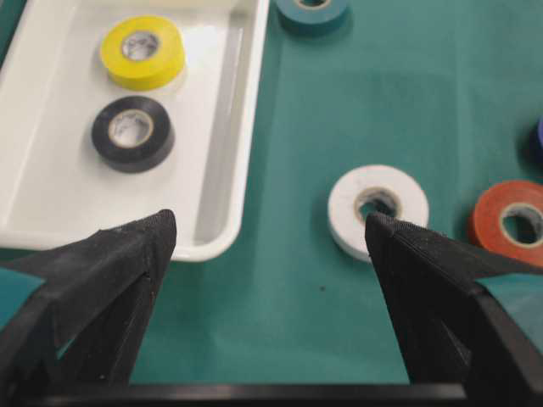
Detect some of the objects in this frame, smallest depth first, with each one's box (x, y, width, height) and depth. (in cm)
- red tape roll: [468, 181, 75, 85], 41.2 cm
- white tape roll: [328, 165, 101, 97], 43.1 cm
- white plastic tray: [0, 0, 269, 261], 46.3 cm
- black tape roll: [92, 96, 83, 77], 47.2 cm
- yellow tape roll: [100, 16, 85, 75], 51.7 cm

